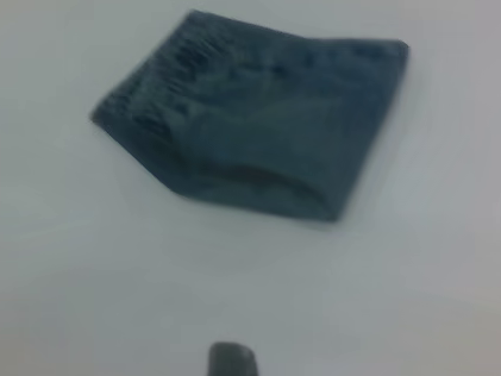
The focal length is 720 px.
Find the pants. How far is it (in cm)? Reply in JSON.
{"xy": [260, 133], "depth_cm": 63.1}
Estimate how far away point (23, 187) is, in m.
0.728
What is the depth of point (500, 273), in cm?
56.5
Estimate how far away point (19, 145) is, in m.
0.764
